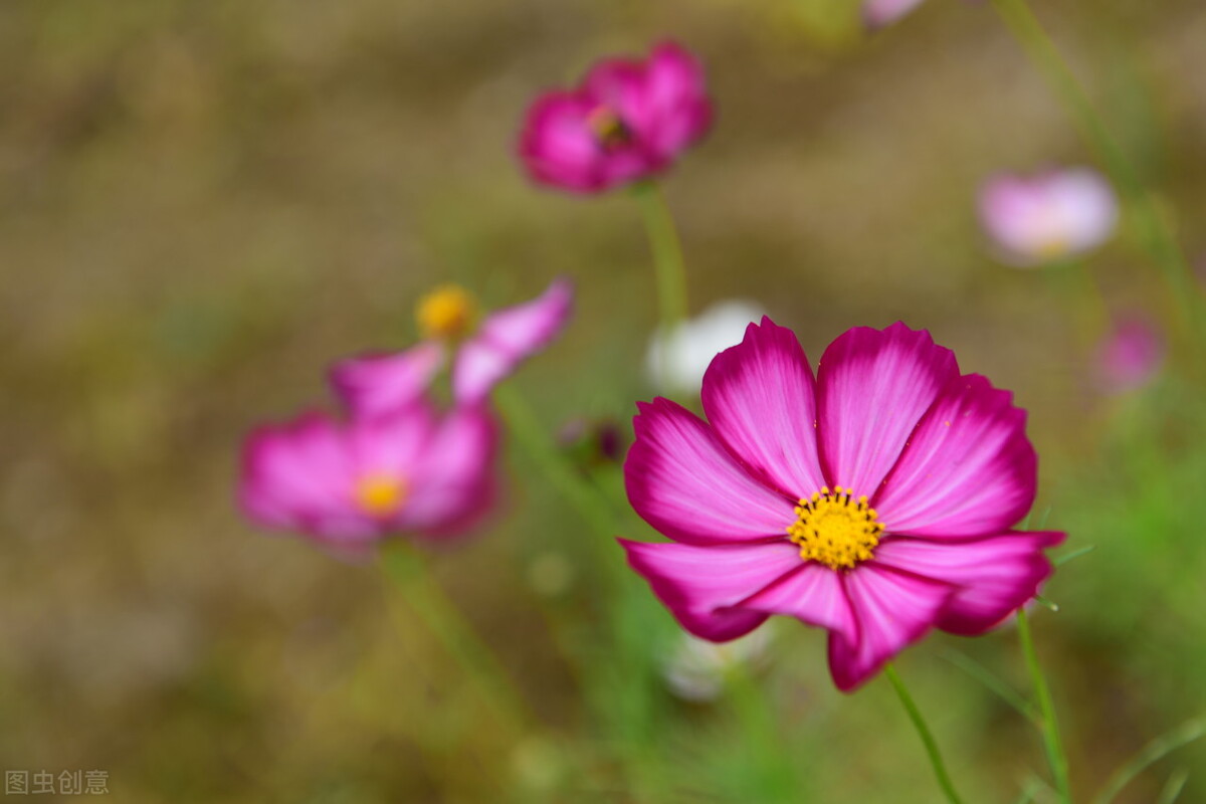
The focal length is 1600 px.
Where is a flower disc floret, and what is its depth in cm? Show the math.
Position in the image: (836, 528)
Edge pixels: (789, 526), (878, 536)
Size in pixels = sqrt((878 - 789)^2 + (536 - 526)^2) = 90 px
Physical size ≈ 1.6 cm
Distance from the camera = focal length * physical size / size in pixels = 1600 * 1.6 / 90 = 28.4 cm
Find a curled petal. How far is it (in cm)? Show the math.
Position in the image: (977, 573)
Edge pixels: (875, 561), (1049, 573)
Size in pixels = sqrt((1049 - 875)^2 + (573 - 561)^2) = 174 px
Physical size ≈ 2.7 cm
Distance from the camera = focal length * physical size / size in pixels = 1600 * 2.7 / 174 = 24.8 cm
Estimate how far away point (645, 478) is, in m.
0.275
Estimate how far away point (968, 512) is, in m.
0.271
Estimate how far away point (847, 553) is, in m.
0.281
